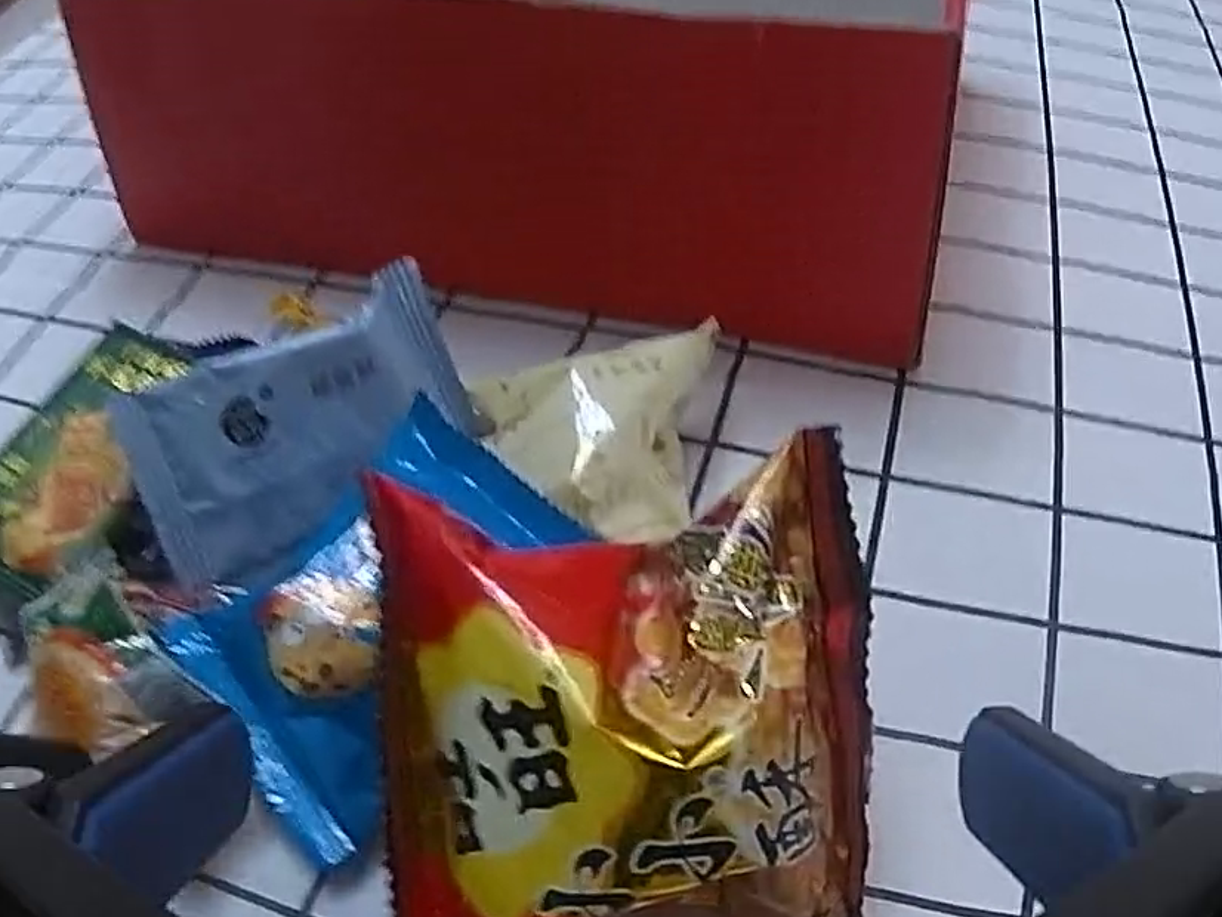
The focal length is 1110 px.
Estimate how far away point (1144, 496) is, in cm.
27.6
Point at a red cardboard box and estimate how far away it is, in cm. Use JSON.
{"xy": [727, 129], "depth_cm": 26.8}
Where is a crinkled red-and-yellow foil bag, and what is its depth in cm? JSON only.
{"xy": [613, 729], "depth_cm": 16.4}
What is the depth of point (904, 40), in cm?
23.8
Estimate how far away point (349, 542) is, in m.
0.226
